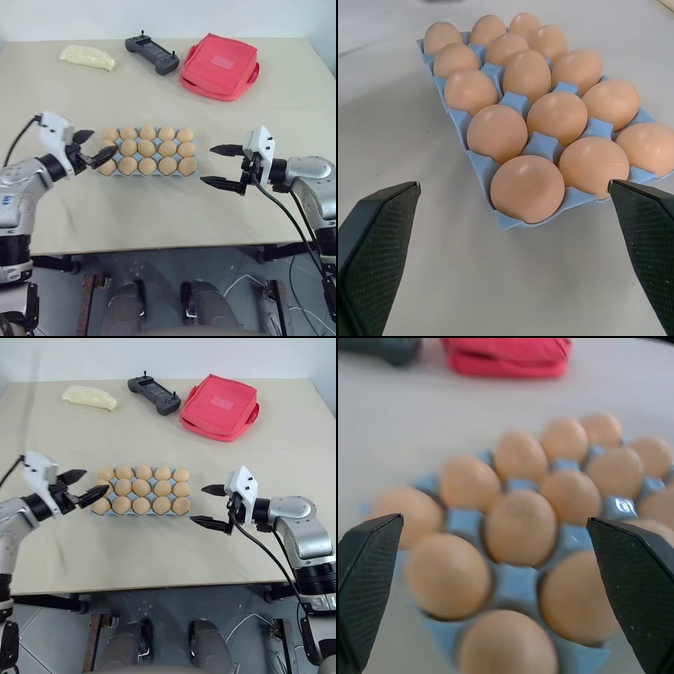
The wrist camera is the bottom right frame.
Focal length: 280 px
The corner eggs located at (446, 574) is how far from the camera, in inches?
4.5 inches
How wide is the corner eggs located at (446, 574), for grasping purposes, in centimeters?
3.6 centimeters
